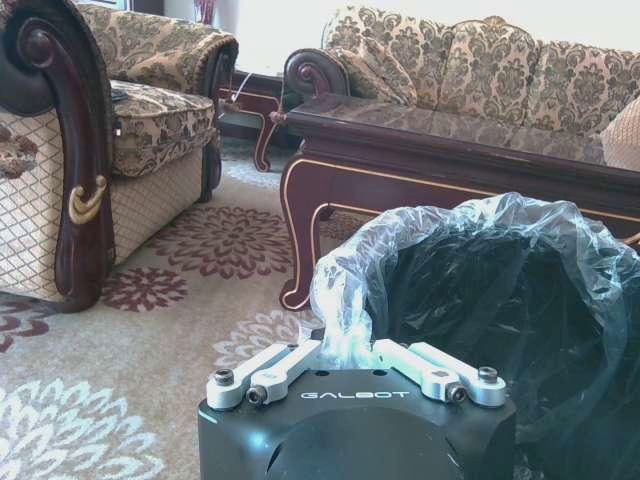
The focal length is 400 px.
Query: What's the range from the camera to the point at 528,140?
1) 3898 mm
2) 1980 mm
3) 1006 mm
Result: 3
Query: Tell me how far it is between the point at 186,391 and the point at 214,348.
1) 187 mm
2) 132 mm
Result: 2
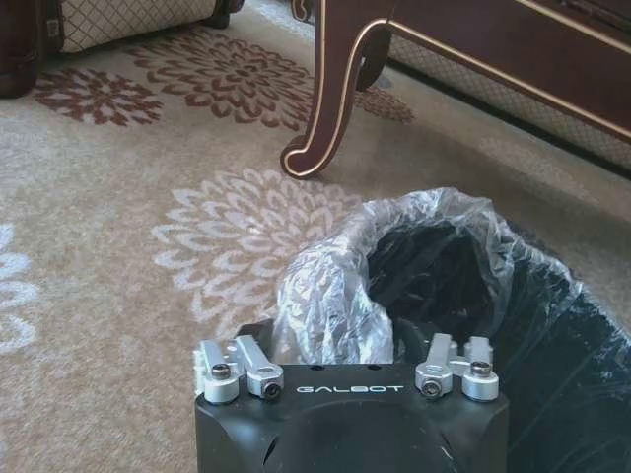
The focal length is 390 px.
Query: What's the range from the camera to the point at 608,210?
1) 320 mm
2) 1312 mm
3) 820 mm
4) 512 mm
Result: 2
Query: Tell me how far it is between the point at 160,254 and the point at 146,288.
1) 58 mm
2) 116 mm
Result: 1
